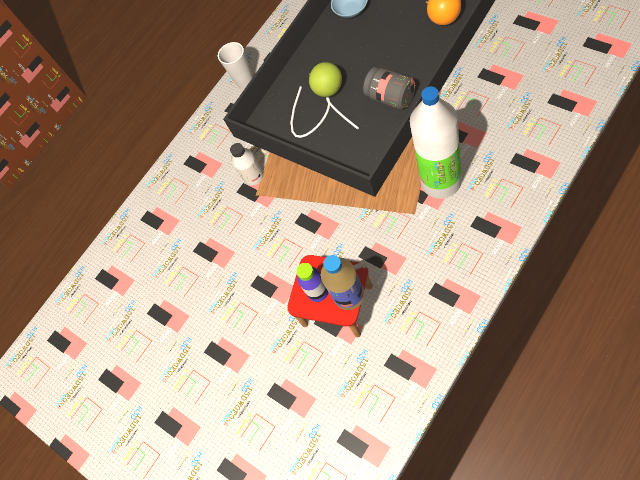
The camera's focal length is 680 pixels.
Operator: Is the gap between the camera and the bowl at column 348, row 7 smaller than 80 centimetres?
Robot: no
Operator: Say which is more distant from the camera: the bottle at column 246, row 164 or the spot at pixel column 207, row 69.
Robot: spot at pixel column 207, row 69
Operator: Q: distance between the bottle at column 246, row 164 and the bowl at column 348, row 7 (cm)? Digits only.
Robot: 54
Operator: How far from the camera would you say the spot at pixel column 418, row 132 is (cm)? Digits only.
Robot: 125
